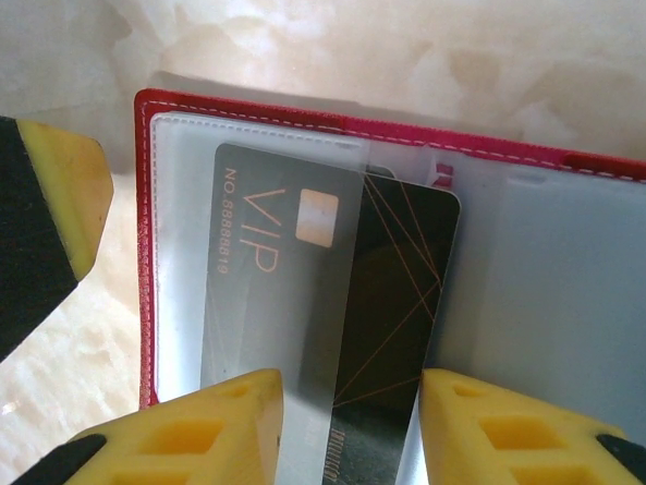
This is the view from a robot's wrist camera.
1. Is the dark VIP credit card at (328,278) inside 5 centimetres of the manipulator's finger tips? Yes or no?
yes
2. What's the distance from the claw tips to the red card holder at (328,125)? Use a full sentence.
The red card holder at (328,125) sits 58 millimetres from the gripper's fingertips.
